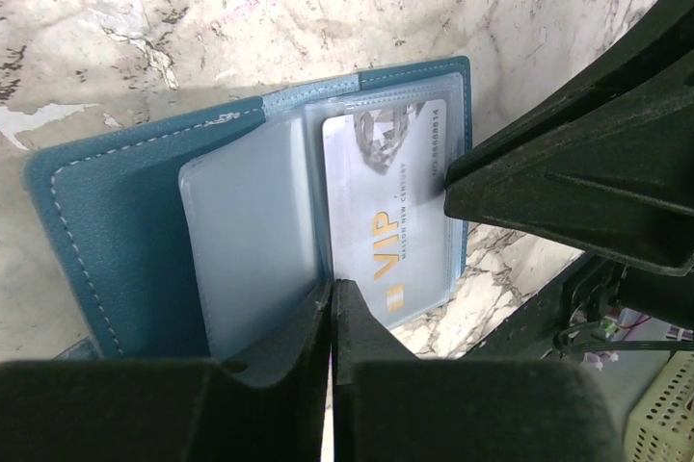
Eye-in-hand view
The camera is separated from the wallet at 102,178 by 9.8 cm.
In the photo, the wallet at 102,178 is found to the left of the gripper.
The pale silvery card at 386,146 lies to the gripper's right.
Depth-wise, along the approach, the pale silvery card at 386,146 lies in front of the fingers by 3.4 cm.
